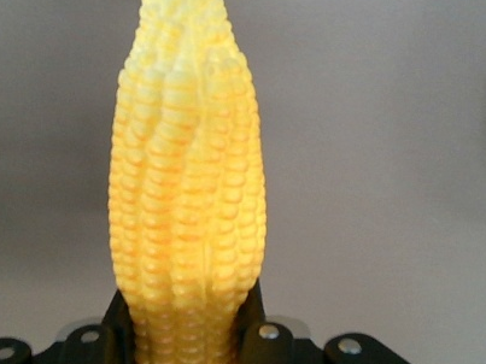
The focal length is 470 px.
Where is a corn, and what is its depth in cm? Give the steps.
Location: (186, 169)
Edges: (110, 172), (262, 172)
Span in the image = 262 − 110 = 152 px
Actual span ≈ 4.1 cm
Depth = focal length × actual span / span in the image = 470 × 4.1 / 152 = 12.7 cm
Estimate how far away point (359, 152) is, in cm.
36.3
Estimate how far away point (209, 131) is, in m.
0.116
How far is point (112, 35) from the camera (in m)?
0.340
